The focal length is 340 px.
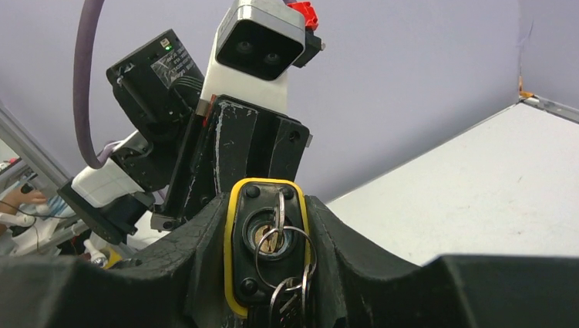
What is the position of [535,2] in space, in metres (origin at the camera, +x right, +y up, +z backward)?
(0.517, 0.339, -0.719)

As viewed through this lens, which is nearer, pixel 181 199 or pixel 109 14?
pixel 181 199

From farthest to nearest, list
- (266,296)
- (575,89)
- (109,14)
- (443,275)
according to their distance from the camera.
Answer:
(575,89) → (109,14) → (266,296) → (443,275)

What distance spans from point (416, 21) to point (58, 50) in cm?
69.1

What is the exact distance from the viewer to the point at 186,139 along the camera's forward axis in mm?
199

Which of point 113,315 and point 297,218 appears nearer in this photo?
point 113,315

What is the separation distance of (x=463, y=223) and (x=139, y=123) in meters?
0.603

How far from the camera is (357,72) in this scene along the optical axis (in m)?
0.727

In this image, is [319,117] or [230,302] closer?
[230,302]

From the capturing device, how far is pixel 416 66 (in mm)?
762

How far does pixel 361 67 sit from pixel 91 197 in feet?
1.865

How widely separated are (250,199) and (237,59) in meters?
0.104

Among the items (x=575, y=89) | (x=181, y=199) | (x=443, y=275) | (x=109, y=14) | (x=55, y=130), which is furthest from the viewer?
(x=575, y=89)

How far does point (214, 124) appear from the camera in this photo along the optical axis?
185 mm

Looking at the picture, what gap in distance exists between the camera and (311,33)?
0.641 feet

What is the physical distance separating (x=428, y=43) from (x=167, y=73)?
656 mm

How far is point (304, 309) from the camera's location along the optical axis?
9.9 centimetres

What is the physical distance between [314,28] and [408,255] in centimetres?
54.5

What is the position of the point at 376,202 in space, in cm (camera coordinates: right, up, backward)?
(19.6, -8.7, -76.7)

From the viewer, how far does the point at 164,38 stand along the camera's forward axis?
0.248 metres

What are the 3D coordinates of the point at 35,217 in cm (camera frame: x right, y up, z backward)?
(-93.4, -19.6, -117.7)

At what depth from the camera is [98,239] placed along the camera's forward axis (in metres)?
0.950

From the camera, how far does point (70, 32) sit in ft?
1.781
